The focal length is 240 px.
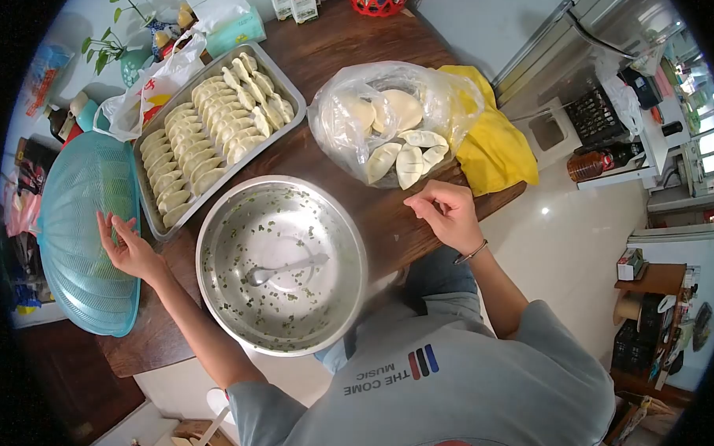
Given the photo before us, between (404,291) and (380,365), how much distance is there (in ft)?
0.845

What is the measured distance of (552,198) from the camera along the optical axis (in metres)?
1.105

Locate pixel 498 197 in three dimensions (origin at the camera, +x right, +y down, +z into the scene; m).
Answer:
(0.239, -0.042, 0.358)

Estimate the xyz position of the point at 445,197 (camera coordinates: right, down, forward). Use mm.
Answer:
(113, -32, 294)

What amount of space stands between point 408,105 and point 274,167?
0.774 feet

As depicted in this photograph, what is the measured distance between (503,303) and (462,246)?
12.2 centimetres

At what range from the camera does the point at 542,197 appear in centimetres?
109.0

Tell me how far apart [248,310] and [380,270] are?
0.722 ft

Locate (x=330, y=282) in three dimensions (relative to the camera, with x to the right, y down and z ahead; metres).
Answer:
(-0.040, 0.088, 0.350)

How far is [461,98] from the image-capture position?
279mm

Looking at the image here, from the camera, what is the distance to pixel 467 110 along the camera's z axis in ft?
0.959

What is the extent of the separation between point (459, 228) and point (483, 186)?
102 mm

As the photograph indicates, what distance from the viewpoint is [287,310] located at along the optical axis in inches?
13.61

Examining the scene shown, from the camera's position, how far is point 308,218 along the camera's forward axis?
0.355 m

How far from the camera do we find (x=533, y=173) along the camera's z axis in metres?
0.325

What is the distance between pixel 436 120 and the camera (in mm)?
337

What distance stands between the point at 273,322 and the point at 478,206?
0.372 meters

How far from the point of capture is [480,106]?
257mm
